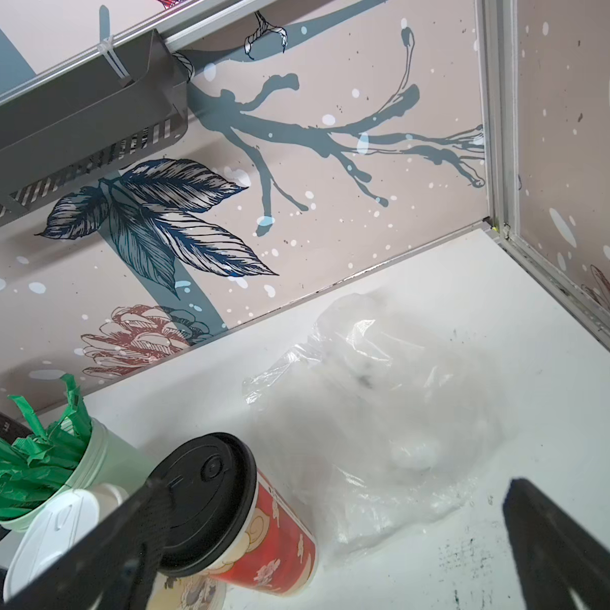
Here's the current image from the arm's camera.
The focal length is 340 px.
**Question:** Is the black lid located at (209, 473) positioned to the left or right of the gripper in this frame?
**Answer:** left

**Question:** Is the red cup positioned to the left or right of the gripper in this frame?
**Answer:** left

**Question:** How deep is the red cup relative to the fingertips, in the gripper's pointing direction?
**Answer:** around 77 mm

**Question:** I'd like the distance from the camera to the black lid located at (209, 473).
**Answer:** around 244 mm

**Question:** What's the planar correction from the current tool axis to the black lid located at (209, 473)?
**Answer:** 93 mm left, 124 mm down

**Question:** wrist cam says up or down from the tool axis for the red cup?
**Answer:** down

